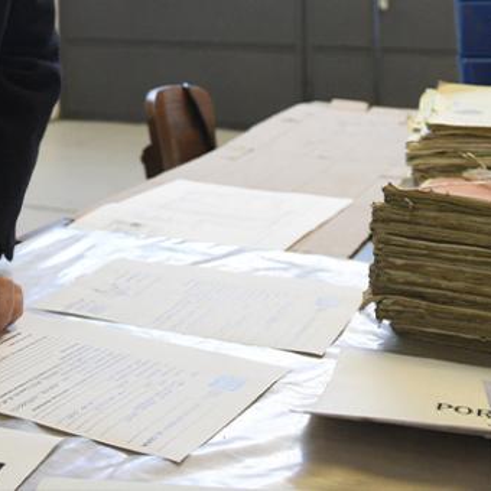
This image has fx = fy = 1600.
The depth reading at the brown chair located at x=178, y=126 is 2.25 meters.
